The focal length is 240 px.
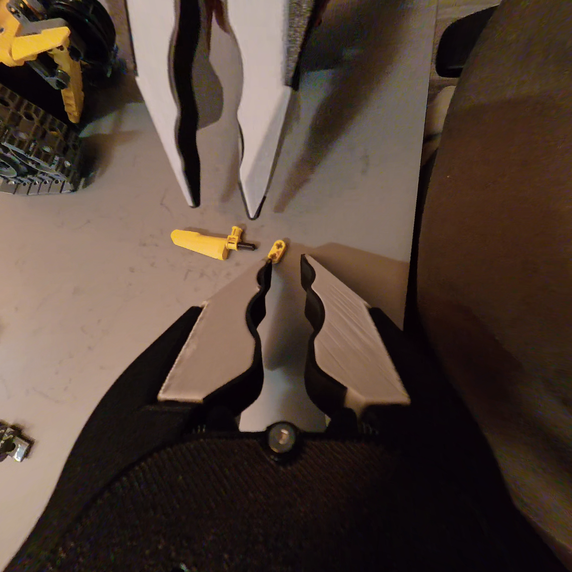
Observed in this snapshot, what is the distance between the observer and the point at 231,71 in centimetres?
20.4

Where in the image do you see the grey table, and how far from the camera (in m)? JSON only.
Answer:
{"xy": [93, 294], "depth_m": 0.178}

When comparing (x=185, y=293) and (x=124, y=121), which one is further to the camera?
(x=124, y=121)

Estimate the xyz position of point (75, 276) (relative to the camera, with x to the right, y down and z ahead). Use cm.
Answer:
(-16.2, -0.8, 18.4)

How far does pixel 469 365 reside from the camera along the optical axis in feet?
0.350

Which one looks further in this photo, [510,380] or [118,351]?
[118,351]

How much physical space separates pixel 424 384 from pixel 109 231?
0.226 meters

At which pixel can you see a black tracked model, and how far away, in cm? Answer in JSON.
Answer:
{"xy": [34, 155], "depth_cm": 16.5}

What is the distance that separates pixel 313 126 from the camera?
177 mm

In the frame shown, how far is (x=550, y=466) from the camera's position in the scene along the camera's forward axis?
3.45 inches

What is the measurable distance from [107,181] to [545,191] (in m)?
0.277

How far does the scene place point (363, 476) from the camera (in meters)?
0.046

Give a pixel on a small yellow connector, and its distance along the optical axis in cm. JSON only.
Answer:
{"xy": [277, 251], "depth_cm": 15.4}

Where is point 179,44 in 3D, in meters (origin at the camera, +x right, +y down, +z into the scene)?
(-0.048, -0.109, 0.109)

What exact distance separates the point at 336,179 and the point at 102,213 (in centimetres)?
18.7

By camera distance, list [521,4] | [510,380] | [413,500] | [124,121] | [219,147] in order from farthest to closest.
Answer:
[124,121] > [219,147] > [521,4] > [510,380] > [413,500]

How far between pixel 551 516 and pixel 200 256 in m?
0.210

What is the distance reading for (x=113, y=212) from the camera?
0.192 m

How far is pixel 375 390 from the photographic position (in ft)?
0.217

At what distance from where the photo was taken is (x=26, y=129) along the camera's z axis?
0.163 meters
